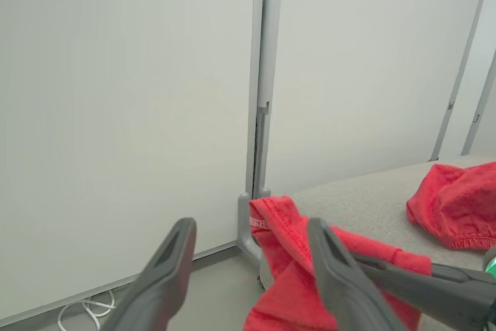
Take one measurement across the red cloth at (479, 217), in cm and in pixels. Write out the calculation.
True size ~ 11.9 cm
Edge pixels: (476, 166), (481, 249)
Apparent size = sqrt((481 - 476)**2 + (249 - 166)**2) = 83 px
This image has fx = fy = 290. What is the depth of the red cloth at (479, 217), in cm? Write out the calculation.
Depth = focal length * true size / apparent size = 290 * 11.9 / 83 = 41.6 cm
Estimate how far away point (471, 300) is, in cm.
12.8
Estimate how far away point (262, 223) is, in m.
0.20
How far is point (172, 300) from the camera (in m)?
0.08
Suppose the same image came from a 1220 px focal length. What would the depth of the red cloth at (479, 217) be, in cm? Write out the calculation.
Depth = focal length * true size / apparent size = 1220 * 11.9 / 83 = 174.9 cm
